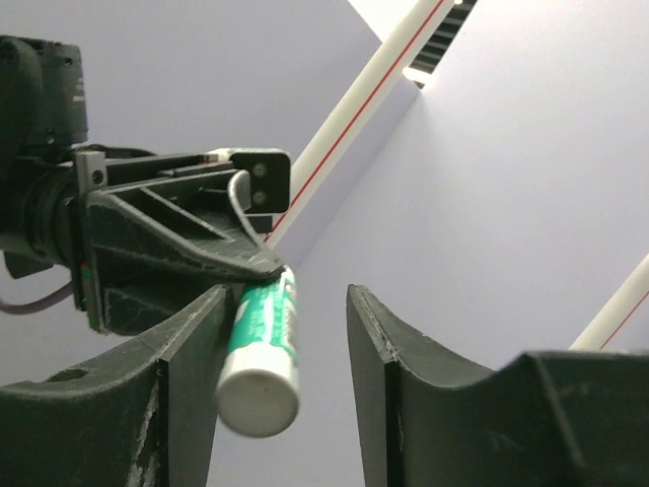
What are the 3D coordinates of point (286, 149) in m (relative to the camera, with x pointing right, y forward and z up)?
(-0.067, 0.766, 0.164)

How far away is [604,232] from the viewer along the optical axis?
0.60m

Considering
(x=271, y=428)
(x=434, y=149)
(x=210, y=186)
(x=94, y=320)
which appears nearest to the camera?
(x=271, y=428)

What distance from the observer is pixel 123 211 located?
0.529ft

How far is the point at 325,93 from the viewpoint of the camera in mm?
769

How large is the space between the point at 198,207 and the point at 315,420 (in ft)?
2.04

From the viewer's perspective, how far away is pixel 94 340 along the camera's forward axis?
720mm

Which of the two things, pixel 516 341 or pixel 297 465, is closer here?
pixel 516 341

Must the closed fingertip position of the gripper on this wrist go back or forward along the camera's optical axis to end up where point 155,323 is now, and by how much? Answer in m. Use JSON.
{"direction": "forward", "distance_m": 0.019}

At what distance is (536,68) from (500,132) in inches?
5.02

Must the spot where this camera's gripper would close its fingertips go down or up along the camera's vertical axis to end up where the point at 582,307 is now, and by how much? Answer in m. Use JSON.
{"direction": "down", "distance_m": 0.066}

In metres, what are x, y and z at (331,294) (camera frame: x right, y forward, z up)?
(0.012, 0.839, -0.097)

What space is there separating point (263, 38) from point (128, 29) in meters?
0.20

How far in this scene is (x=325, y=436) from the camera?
0.72 meters

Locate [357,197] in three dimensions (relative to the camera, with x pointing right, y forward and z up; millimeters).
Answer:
(66, 898, 94)

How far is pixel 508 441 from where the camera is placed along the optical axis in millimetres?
42

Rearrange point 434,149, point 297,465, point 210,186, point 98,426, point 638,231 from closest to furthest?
point 98,426
point 210,186
point 638,231
point 297,465
point 434,149

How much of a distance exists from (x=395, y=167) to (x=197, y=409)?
2.629 feet

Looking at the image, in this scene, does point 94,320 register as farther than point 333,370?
No

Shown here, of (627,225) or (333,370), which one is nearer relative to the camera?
(627,225)

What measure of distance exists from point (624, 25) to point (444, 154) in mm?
325

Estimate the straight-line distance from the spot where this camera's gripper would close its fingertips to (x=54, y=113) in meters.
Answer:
0.17

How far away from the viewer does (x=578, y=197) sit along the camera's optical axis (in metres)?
0.64

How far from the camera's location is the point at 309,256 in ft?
3.00

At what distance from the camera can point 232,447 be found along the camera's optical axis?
2.713 ft

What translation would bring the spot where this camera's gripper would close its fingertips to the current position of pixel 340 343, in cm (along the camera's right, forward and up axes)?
(3.9, 63.3, -15.9)

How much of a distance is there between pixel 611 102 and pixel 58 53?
725 mm
